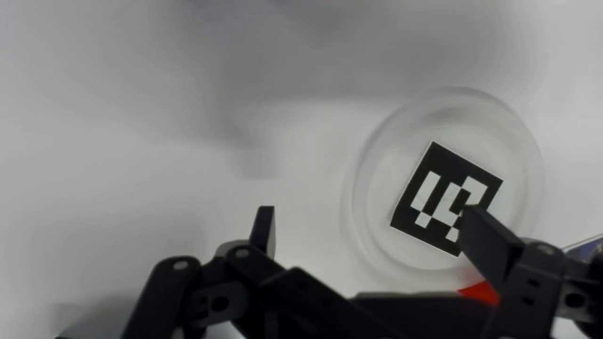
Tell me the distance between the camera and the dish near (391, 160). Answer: approx. 199 mm
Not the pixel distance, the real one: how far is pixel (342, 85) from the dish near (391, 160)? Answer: approx. 51 mm
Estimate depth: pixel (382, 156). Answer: approx. 198 mm
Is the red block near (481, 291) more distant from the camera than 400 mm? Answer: nope
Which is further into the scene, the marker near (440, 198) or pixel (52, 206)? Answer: the marker near (440, 198)
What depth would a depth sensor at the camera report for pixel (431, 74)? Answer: approx. 193 mm
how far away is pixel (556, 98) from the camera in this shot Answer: approx. 207 mm
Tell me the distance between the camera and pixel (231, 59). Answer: approx. 174 mm
